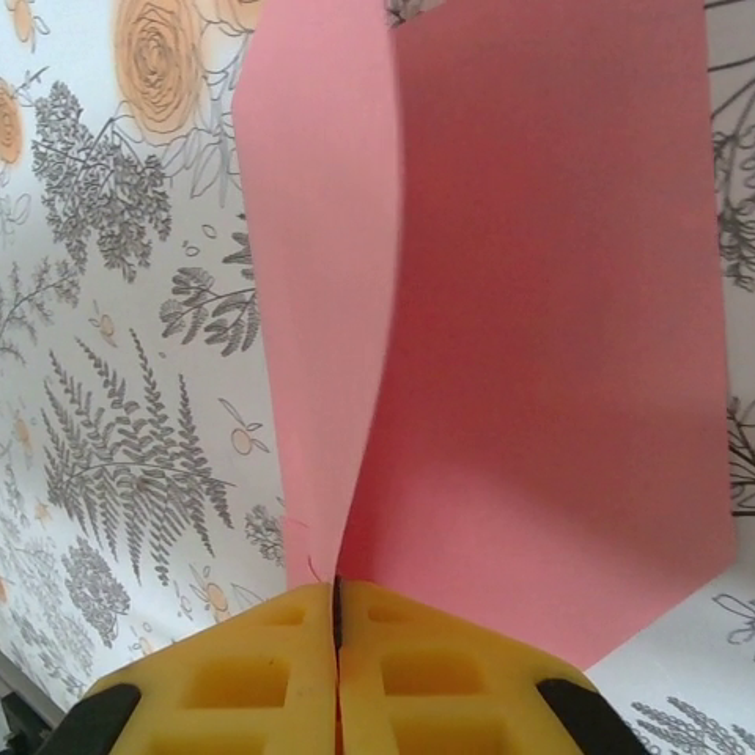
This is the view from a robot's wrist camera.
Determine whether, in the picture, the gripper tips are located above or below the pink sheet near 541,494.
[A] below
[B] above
[A]
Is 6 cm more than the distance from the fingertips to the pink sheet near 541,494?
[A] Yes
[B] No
[A]
